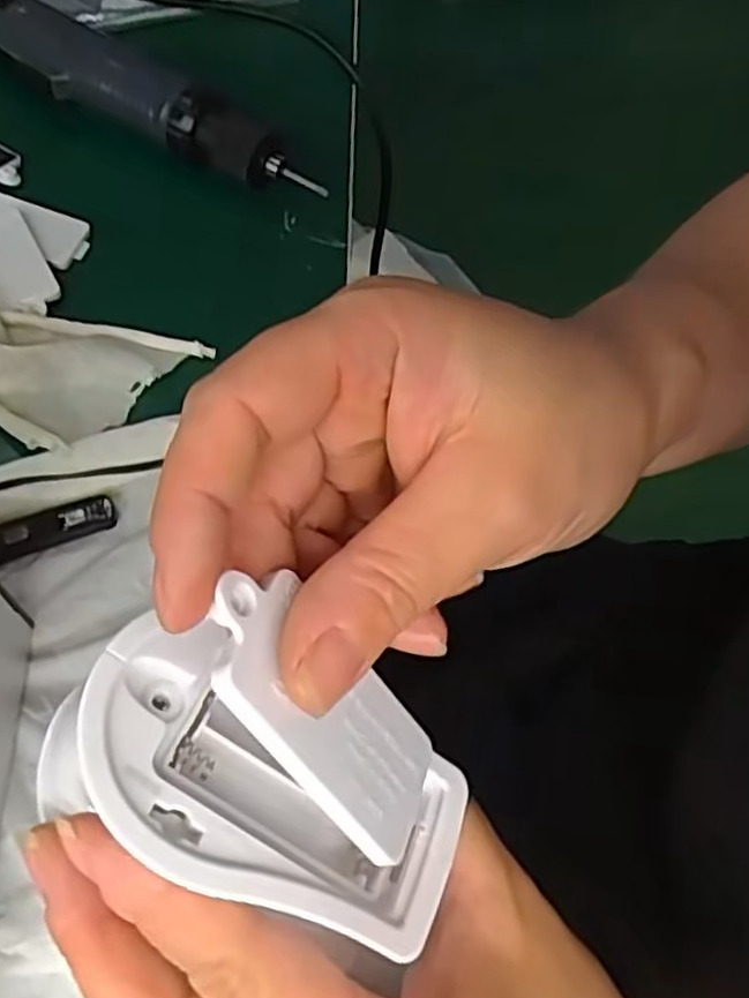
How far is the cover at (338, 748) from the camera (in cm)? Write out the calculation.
Edge pixels: (215, 589), (413, 831)
Real span ≈ 6.5 cm
Span in pixels = √((413 - 215)² + (831 - 589)²) = 313 px
Focal length ≈ 800 px
Depth = focal length × real span / span in pixels = 800 × 6.5 / 313 = 16.6 cm
